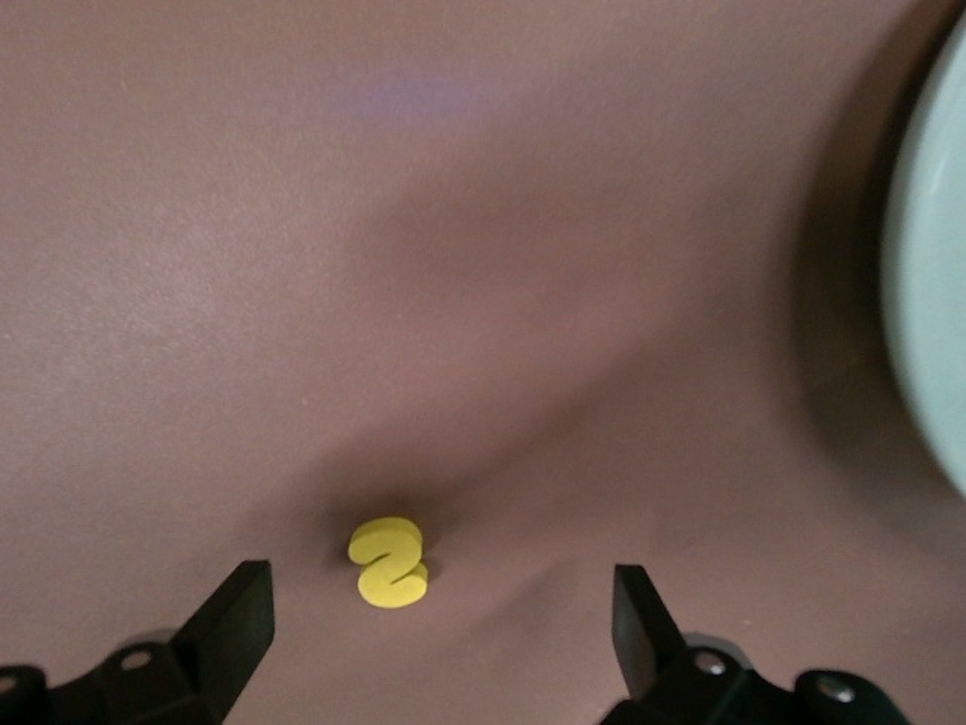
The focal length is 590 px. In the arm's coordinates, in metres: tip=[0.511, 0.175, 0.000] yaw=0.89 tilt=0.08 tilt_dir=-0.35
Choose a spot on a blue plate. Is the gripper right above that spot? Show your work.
Blue plate: at (924, 252)
Where the gripper would land: (449, 560)
Gap right in the image ≈ 0.120 m
Gap up in the image ≈ 0.088 m
Image right, in the arm's axes = (cos(yaw), sin(yaw)) = (cos(0.89), sin(0.89)) = (0.629, 0.777)
Image up, in the arm's axes = (-sin(yaw), cos(yaw)) = (-0.777, 0.629)
Move = gap right × image right + gap up × image up = 0.120 × (0.629, 0.777) + 0.088 × (-0.777, 0.629) = (0.007, 0.149) m
Goal = tip + move = (0.511, 0.175) + (0.007, 0.149) = (0.518, 0.324) m
Length of the move = √(0.007² + 0.149²) = 0.149 m
Lined up (within 0.02 m)? 0.149 ≥ 0.02, so no
